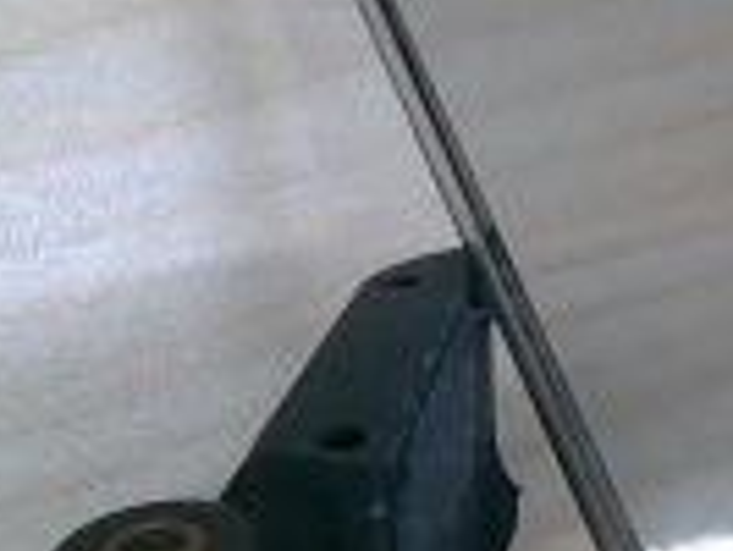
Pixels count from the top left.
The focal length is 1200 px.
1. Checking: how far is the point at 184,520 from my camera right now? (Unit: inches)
The depth is 2.9 in.
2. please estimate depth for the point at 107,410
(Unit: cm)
It's roughly 11.3 cm from the lens.
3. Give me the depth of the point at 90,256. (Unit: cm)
Somewhere near 11.7 cm.
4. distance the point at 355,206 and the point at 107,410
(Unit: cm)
Close to 3.1 cm.
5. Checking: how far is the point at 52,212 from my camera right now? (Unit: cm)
11.7 cm or so.
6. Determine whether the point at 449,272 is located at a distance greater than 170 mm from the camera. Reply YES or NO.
NO
